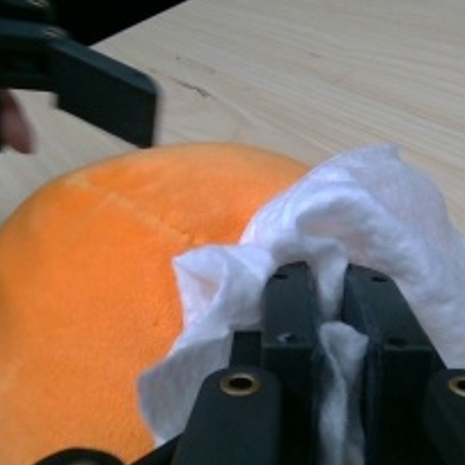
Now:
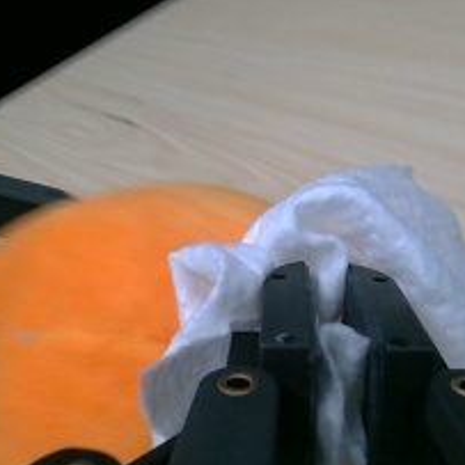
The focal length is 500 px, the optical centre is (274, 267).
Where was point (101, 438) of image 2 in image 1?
hidden
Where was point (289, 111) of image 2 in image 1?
[377, 98]
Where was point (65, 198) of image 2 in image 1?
moved
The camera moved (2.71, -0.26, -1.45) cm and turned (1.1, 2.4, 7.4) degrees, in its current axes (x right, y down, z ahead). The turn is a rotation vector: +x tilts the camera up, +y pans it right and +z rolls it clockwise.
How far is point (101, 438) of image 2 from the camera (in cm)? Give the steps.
Same point in image 1: hidden, so can't triangulate
Depth by eye: about 9.9 cm
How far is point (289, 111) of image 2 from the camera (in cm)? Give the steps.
Same point in image 1: (377, 98)
Lens distortion: small
Corrected for the turn = (377, 98) rotated by (-1.1, -2.4, -7.4) degrees = (333, 99)
Parallax in x = 333 - 289 = 44 px
Pixels from centre = 333 - 274 = 59 px
Depth = (focal length * move right - pixels from centre * move ahead) / parallax = (500 * 2.71 - 59 * (-1.45)) / 44 = (1355 - (-85.55)) / 44 = 1440.55 / 44 = 32.7 cm
